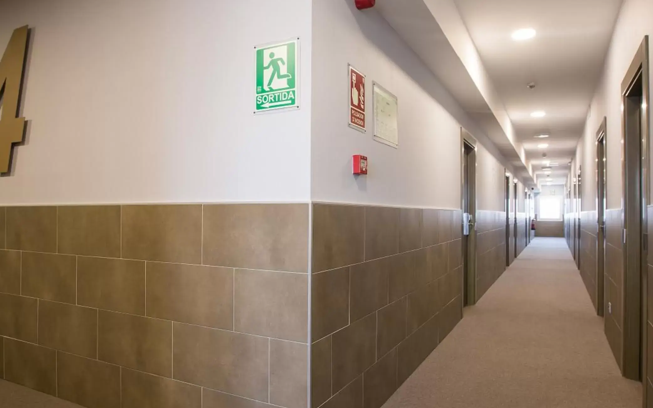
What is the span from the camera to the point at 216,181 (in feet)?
7.40

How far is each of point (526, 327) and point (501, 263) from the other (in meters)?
4.28

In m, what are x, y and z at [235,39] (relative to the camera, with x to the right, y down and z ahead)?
(-0.44, -0.80, 2.22)

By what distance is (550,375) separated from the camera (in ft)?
10.6

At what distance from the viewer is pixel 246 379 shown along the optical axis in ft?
6.95

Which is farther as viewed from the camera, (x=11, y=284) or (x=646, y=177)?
(x=11, y=284)

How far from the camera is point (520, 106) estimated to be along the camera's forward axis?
6731 mm

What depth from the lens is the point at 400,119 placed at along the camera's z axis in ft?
10.3

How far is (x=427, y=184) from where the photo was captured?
3734 mm

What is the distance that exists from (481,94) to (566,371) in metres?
2.84

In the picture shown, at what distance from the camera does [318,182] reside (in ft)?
6.78

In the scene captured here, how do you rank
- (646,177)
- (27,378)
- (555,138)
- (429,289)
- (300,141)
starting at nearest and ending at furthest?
(300,141)
(646,177)
(27,378)
(429,289)
(555,138)

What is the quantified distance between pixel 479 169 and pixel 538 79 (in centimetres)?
153

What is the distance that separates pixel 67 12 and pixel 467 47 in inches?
121

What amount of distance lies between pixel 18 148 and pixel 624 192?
427 centimetres

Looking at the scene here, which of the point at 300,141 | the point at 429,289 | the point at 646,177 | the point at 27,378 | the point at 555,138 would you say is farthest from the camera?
the point at 555,138

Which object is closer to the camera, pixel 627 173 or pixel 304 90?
pixel 304 90

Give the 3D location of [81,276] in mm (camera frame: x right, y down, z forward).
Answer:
(-1444, 426, 2702)

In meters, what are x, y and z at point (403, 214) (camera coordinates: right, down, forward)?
(0.55, 0.07, 3.11)

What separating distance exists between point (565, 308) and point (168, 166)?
518cm

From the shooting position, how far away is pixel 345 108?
7.65ft

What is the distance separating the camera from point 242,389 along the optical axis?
213 centimetres

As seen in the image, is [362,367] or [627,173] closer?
[362,367]
